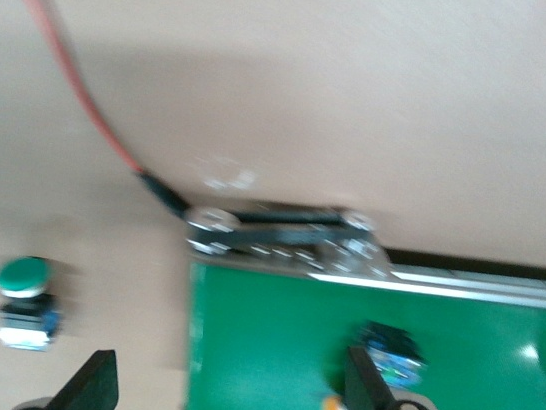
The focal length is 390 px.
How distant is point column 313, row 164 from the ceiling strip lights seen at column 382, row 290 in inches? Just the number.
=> ceiling strip lights not visible
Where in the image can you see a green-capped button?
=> column 23, row 303
